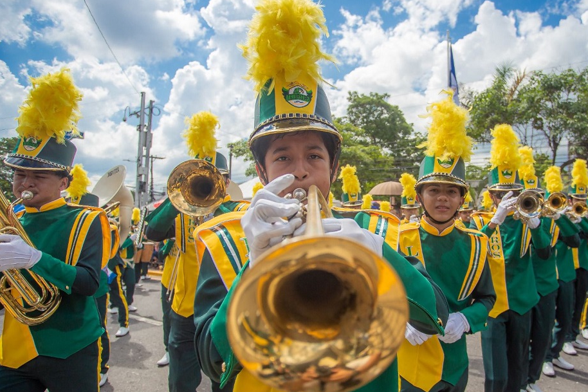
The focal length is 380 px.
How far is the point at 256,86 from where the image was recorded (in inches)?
77.2

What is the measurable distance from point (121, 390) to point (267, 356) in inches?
197

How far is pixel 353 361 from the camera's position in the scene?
3.27ft

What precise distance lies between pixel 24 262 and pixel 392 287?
8.48 feet

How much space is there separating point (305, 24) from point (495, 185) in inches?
170

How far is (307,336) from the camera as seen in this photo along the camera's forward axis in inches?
41.6

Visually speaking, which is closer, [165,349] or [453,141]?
[453,141]

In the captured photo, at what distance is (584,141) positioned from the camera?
18.8 metres

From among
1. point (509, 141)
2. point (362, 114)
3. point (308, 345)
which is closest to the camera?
point (308, 345)

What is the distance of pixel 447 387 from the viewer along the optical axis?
8.82 ft

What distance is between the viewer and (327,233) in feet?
3.67

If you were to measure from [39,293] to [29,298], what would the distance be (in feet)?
0.41

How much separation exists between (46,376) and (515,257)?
15.1 feet

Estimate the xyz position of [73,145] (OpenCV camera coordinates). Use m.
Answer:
(-1.94, -0.44, 3.36)

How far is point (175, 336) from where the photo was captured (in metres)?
3.74

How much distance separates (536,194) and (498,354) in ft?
6.22

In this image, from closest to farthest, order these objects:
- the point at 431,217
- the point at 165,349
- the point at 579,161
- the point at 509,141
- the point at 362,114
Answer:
the point at 431,217, the point at 509,141, the point at 165,349, the point at 579,161, the point at 362,114

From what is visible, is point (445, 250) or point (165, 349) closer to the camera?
point (445, 250)

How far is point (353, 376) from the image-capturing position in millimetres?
977

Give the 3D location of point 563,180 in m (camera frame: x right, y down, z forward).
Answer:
(16.38, -0.94, 23.15)

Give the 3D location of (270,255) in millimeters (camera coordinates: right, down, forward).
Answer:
(-55, 139, 894)

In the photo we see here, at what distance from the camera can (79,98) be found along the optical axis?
3.51 m

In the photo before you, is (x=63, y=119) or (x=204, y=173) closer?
(x=63, y=119)
